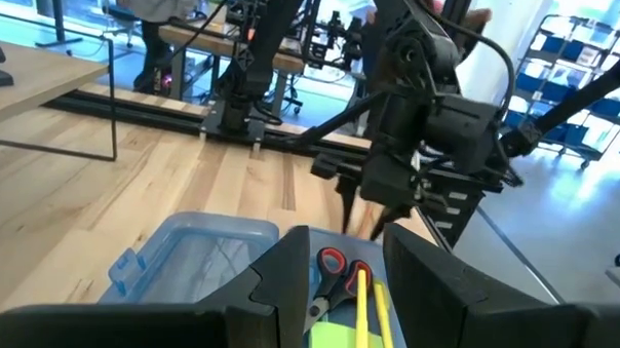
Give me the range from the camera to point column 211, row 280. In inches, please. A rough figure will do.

14in.

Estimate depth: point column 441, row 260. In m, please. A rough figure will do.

I'd say 0.08m.

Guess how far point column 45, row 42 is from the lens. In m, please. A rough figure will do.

Close to 3.24m.

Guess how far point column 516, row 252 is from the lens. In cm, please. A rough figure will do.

I'd estimate 232cm.

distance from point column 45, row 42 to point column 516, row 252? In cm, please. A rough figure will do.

Best guess: 451cm.

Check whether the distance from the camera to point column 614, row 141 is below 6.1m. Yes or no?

yes

